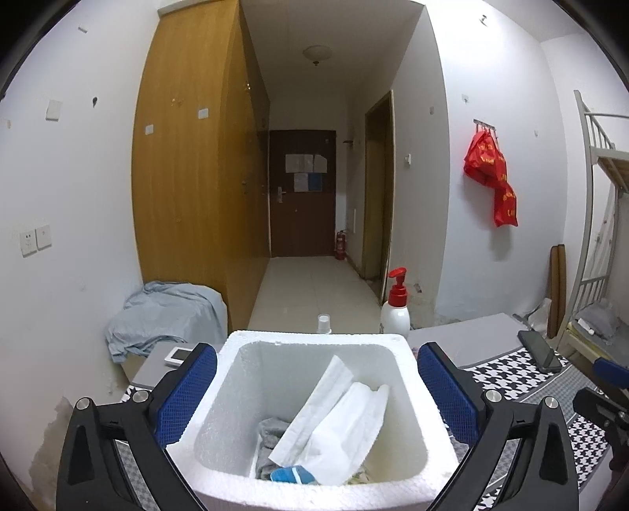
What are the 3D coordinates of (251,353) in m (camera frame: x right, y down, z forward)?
(-0.064, 0.079, 0.225)

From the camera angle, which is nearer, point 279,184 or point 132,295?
point 132,295

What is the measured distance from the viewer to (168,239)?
3.960ft

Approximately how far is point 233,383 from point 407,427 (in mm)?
147

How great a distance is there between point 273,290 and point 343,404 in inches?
98.16

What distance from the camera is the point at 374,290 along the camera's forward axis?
2.645 m

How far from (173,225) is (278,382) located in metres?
1.280

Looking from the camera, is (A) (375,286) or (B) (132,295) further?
(A) (375,286)

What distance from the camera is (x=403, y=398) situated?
16.4 centimetres

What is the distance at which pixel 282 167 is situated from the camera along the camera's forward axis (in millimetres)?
3465

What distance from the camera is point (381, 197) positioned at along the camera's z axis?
2.631 m

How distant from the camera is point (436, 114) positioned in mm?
1118

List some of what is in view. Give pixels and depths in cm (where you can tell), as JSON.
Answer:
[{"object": "small clear spray bottle", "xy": [323, 320]}, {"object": "grey cloth", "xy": [271, 432], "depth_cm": 21.5}, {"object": "white tissue sheets", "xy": [334, 424], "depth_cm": 18.0}, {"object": "foam box", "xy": [310, 491]}]

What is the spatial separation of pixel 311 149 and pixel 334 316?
2.652m

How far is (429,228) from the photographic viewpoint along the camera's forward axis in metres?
1.428

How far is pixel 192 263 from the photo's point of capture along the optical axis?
127.1 centimetres

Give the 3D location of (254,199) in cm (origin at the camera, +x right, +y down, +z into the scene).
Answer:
(-63.0, -75.8, 233.9)

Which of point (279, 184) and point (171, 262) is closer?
point (171, 262)
